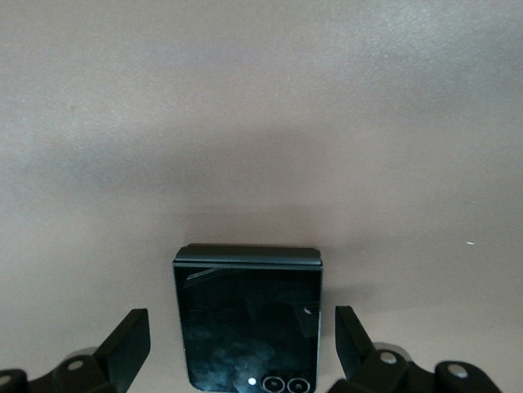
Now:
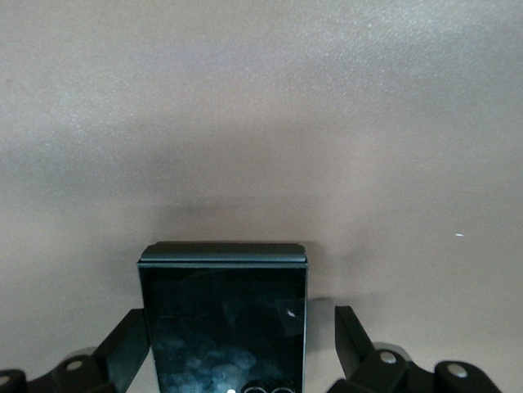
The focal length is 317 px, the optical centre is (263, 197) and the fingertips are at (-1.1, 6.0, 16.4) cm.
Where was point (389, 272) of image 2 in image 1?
[396, 268]
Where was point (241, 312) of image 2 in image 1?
[262, 308]
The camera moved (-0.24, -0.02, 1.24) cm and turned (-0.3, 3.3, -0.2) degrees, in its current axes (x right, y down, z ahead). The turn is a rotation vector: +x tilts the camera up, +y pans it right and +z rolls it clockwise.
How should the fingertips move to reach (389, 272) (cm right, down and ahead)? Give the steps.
Same point in image 1: (396, 268)
Lens distortion: small
Without the rotation = (396, 268) rotated by (0.3, -3.3, 0.2) degrees = (375, 265)
Disparity in x = 375 − 389 = -14 px
Pixels from centre = 375 − 263 = 112 px
Depth = (focal length × move right − pixels from centre × move ahead) ÷ disparity = (317 × (-0.24) − 112 × 1.24) ÷ (-14) = (-76.08 − 138.88) ÷ (-14) = -214.96 ÷ (-14) = 15.4 cm
Right of the camera = (x − centre x) × depth ÷ focal length = (389 − 263) × 15.4 ÷ 317 = 6.1 cm
Down from the camera = (y − centre y) × depth ÷ focal length = (272 − 197) × 15.4 ÷ 317 = 3.6 cm
Offset = (right, down, depth) − fingertips = (6.1, 3.6, 15.4) − (-1.1, 6.0, 16.4) = (7.2, -2.4, -1.0) cm
If I closed now, would that point be between the fingertips? no
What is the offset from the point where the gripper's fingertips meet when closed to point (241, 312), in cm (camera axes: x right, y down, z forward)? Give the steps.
Same point in image 1: (262, 308)
Lens distortion: small
Without the rotation = (262, 308) rotated by (0.3, -3.3, 0.2) degrees = (243, 306)
Disparity in y = 306 − 312 = -6 px, too small to triangulate
Depth ≈ 13.0 cm
Right of the camera = (x − centre x) × depth ÷ focal length = (241 − 263) × 13.0 ÷ 317 = -0.9 cm
Down from the camera = (y − centre y) × depth ÷ focal length = (312 − 197) × 13.0 ÷ 317 = 4.7 cm
Offset = (right, down, depth) − fingertips = (-0.9, 4.7, 13.0) − (-1.1, 6.0, 16.4) = (0.2, -1.3, -3.4) cm
If I closed now, would that point be between the fingertips? maybe
